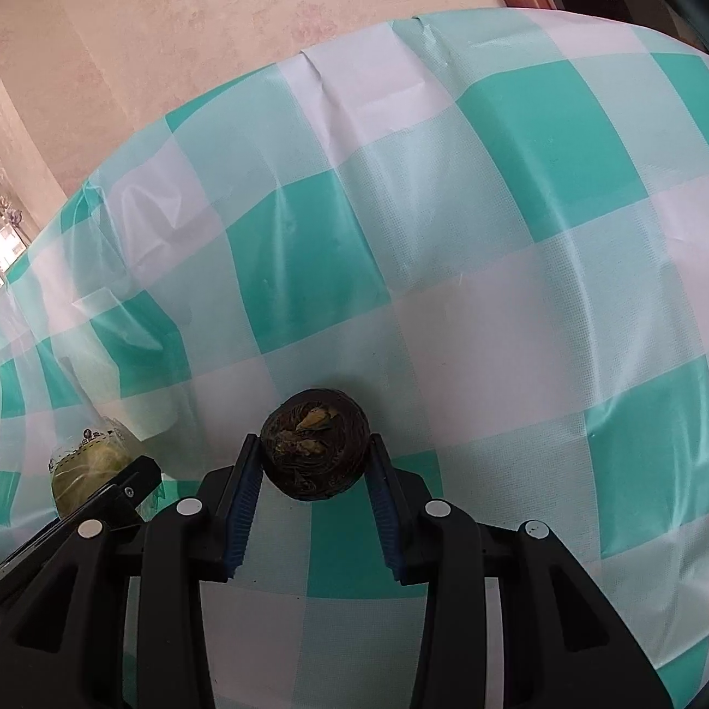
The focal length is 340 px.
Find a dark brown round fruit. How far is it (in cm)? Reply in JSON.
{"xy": [315, 437], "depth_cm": 10.6}
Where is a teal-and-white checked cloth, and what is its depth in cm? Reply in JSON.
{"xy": [479, 222], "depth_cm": 9.3}
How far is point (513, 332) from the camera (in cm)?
9.6
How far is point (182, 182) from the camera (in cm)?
12.6
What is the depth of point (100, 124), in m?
0.50
